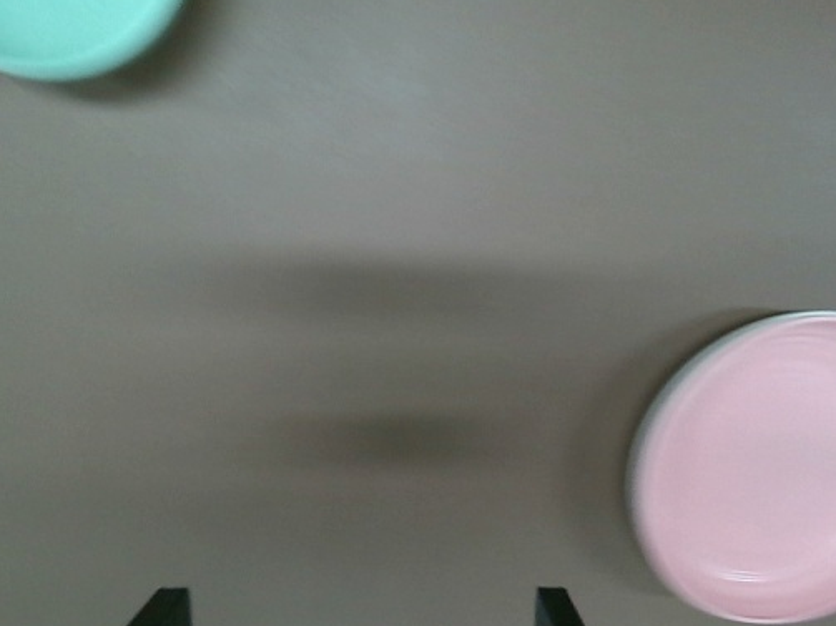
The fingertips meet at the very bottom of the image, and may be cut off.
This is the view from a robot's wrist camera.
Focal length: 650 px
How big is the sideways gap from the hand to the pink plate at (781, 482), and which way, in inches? right: 9.8 in
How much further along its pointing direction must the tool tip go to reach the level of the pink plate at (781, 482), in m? 0.238 m
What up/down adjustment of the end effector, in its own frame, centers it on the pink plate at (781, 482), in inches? down: 1.3 in
